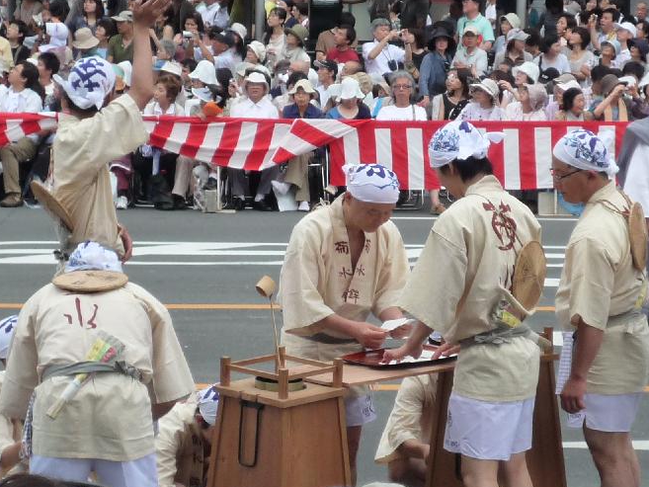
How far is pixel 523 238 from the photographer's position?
18.8 feet

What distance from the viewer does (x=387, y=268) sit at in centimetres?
648

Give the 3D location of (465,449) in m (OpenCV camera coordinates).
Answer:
(0.57, 0.83, 5.68)

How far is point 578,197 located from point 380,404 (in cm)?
298

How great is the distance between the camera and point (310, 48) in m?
21.5

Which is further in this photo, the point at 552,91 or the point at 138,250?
the point at 552,91

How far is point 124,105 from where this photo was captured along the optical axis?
6.25 meters

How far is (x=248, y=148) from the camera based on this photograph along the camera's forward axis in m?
16.2

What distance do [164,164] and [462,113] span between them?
3.59 metres

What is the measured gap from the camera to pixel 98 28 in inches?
813

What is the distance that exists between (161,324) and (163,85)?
36.8 feet

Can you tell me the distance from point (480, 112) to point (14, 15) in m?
9.93

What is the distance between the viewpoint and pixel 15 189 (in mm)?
16163

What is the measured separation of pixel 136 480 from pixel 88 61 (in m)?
2.00

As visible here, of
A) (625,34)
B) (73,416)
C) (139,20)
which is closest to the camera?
(73,416)

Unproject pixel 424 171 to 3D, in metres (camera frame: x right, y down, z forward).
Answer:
(1.15, -0.83, 16.23)

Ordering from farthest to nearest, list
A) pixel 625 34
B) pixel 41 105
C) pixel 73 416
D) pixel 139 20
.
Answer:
1. pixel 625 34
2. pixel 41 105
3. pixel 139 20
4. pixel 73 416

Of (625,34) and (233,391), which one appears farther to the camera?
(625,34)

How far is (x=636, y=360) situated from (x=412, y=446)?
1.10 metres

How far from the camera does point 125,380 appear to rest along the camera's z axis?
5257 millimetres

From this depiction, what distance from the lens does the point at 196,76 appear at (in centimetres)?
1772

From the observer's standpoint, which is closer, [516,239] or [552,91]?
[516,239]

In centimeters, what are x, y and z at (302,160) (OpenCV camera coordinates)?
(-25, -96, 1631)
